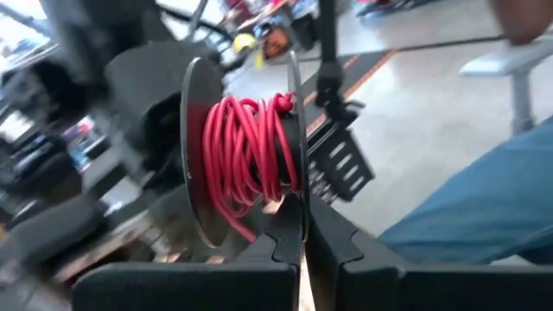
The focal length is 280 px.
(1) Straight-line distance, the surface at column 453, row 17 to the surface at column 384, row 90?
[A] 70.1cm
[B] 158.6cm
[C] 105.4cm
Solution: C
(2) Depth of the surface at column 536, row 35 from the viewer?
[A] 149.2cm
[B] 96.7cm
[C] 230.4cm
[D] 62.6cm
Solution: D
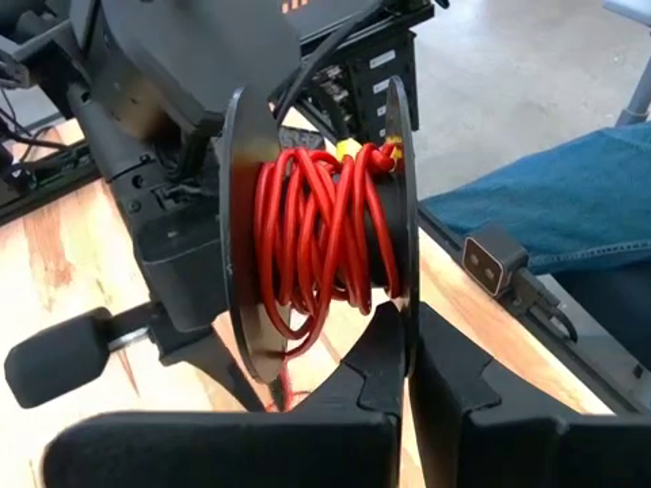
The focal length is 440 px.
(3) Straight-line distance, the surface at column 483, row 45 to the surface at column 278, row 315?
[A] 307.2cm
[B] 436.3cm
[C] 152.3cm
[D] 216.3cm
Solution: D
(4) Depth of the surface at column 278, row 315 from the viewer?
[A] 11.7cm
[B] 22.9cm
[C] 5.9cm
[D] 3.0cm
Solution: A
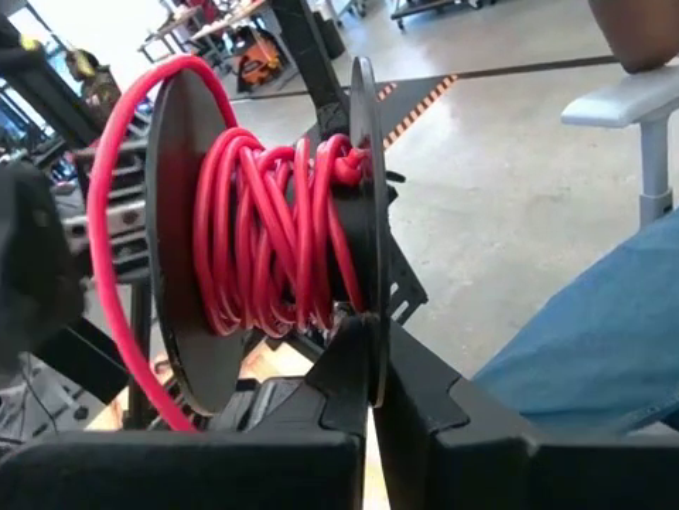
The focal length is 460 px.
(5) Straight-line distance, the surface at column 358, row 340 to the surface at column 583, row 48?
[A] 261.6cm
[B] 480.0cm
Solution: A
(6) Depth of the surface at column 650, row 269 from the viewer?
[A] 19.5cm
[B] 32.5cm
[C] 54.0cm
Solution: C
